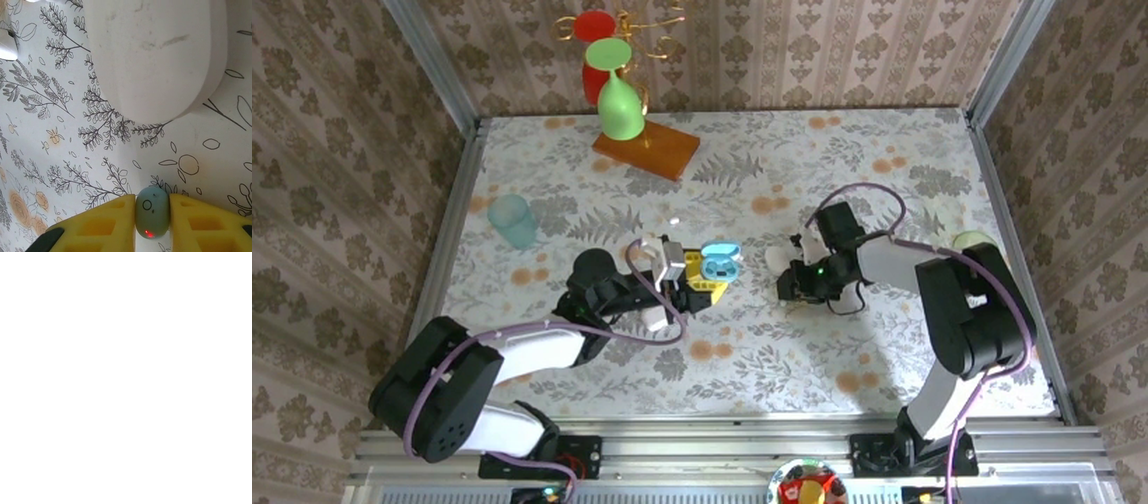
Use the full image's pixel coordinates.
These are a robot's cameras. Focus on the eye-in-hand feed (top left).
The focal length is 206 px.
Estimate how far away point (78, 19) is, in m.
0.100
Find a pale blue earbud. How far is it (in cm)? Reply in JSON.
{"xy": [152, 206], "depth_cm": 8.5}
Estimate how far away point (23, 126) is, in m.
0.159
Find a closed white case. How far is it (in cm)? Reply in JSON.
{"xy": [153, 52], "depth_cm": 5.3}
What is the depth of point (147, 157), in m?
0.096
